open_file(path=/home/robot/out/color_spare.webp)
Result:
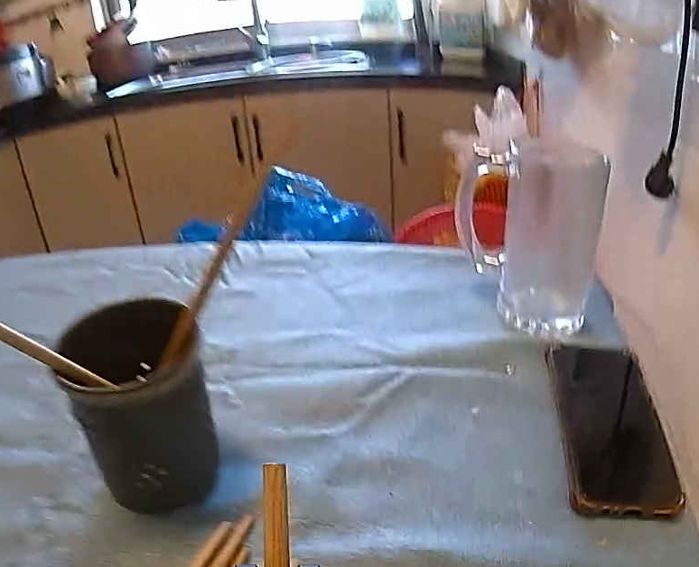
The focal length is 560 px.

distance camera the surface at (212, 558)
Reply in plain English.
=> Measured from the camera, the surface at (212, 558) is 0.259 m away.
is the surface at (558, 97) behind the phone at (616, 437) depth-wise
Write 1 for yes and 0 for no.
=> 1
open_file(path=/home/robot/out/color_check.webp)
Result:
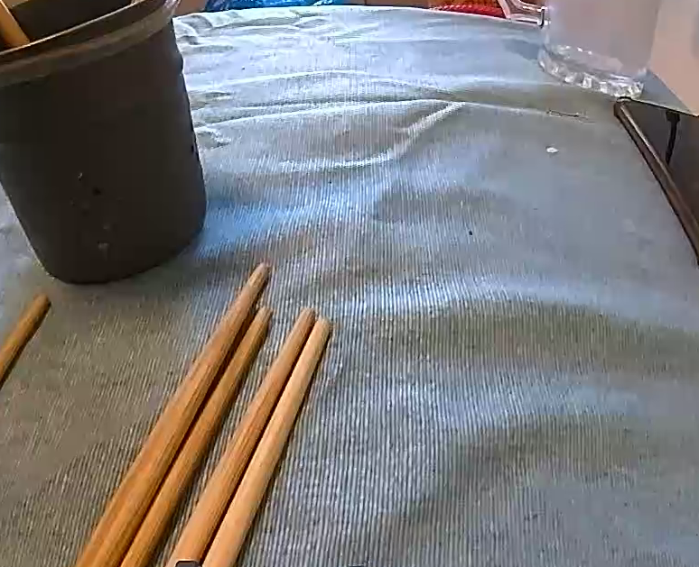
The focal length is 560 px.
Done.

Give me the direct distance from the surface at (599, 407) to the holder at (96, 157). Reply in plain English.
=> The vector from the surface at (599, 407) to the holder at (96, 157) has a length of 0.175 m.
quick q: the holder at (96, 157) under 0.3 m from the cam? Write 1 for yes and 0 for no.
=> 1
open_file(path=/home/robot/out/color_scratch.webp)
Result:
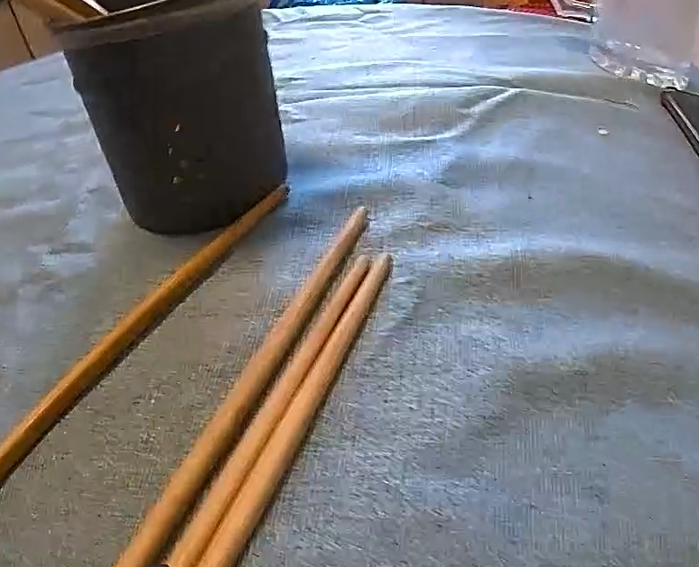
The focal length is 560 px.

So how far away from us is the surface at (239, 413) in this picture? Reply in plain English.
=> Along the camera's viewing axis, the surface at (239, 413) is 0.152 m out.
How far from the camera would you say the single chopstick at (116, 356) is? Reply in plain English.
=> The single chopstick at (116, 356) appears at a camera distance of 0.176 m.
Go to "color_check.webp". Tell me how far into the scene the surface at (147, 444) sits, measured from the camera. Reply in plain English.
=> The z-distance from the camera to the surface at (147, 444) is 0.141 m.
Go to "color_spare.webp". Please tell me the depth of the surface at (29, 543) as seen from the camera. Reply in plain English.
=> The estimated depth of the surface at (29, 543) from the camera is 0.260 m.
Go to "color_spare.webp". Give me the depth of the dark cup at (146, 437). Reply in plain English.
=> The estimated depth of the dark cup at (146, 437) from the camera is 0.257 m.
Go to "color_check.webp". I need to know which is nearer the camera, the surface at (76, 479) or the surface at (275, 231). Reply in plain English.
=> When the surface at (76, 479) and the surface at (275, 231) are compared by distance to the camera, the closer is the surface at (76, 479).
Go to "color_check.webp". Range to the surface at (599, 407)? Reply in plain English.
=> The camera is separated from the surface at (599, 407) by 0.160 m.
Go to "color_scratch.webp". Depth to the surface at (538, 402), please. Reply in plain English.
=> The camera's distance to the surface at (538, 402) comes out to 0.154 m.
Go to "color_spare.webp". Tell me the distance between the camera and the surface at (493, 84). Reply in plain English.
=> The surface at (493, 84) sits 1.326 m from the camera.
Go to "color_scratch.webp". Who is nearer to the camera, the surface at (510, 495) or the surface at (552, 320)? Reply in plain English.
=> Measured from the camera, the closer of the surface at (510, 495) and the surface at (552, 320) is the surface at (510, 495).
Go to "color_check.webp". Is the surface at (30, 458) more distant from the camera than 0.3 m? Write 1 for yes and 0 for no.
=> 0
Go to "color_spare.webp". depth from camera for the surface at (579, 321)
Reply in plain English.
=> The z-distance from the camera to the surface at (579, 321) is 0.451 m.
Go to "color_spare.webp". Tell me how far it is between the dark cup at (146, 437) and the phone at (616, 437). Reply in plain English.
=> Straight-line distance, the dark cup at (146, 437) to the phone at (616, 437): 0.294 m.
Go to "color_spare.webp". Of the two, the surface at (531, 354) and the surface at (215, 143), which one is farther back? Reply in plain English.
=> Between the surface at (531, 354) and the surface at (215, 143), the more distant from the lens is the surface at (215, 143).
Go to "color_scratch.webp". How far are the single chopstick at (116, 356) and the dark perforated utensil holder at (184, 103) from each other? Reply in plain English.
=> A string stretched from the single chopstick at (116, 356) to the dark perforated utensil holder at (184, 103) would measure 0.093 m.
